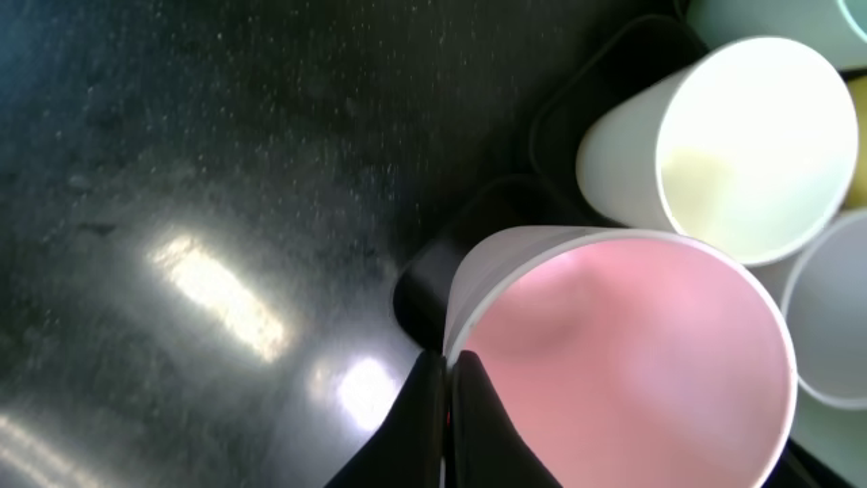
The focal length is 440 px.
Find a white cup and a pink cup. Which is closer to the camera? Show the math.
White cup: at (718, 157), depth: about 16.1 cm
Pink cup: at (630, 343), depth: about 13.1 cm
Depths: 13.1 < 16.1
Closer: pink cup
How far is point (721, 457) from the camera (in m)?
0.10
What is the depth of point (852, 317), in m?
0.18
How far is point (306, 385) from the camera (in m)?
0.23
